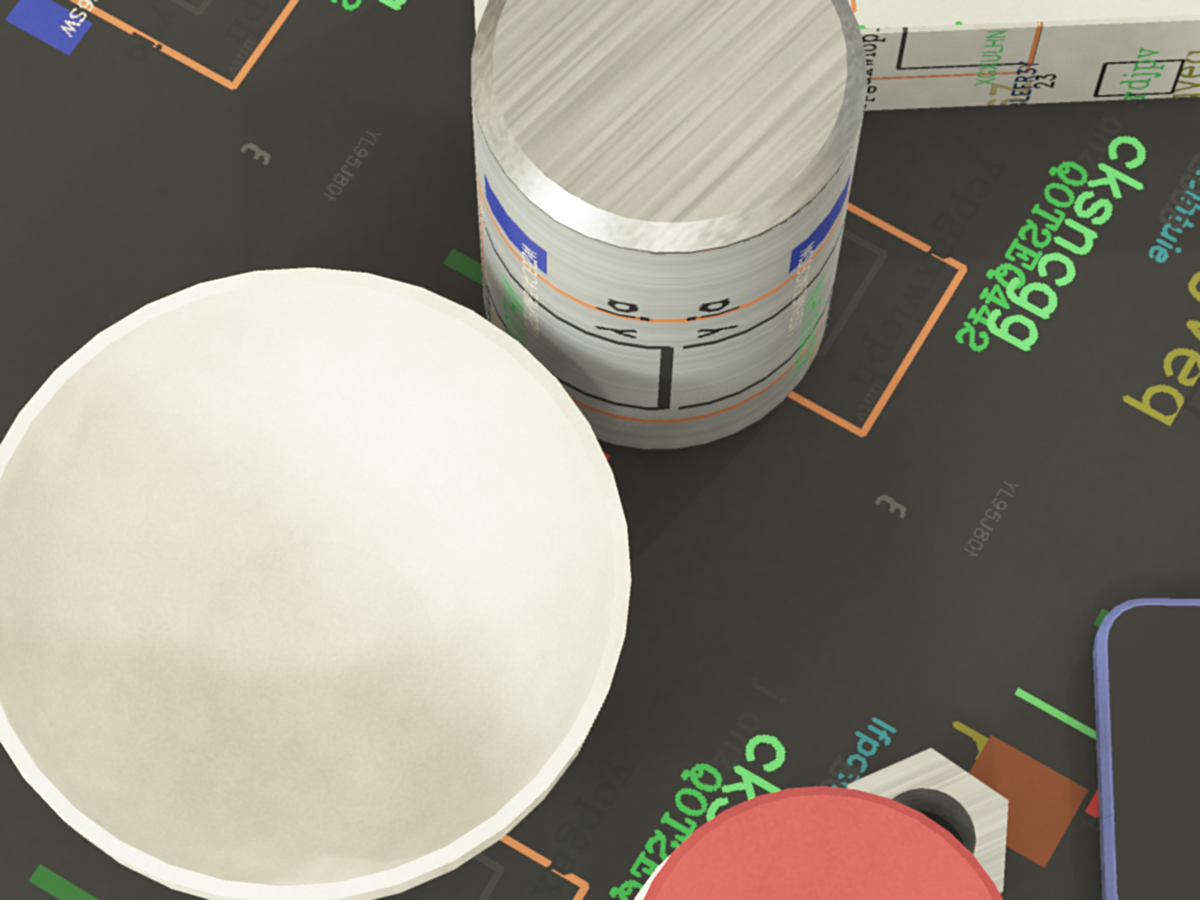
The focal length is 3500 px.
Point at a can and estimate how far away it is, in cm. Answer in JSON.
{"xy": [666, 199], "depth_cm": 64.0}
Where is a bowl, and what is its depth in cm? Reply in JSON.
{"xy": [303, 587], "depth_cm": 72.5}
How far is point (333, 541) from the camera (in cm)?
72.8
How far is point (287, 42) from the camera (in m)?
0.774
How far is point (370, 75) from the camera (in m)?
0.771
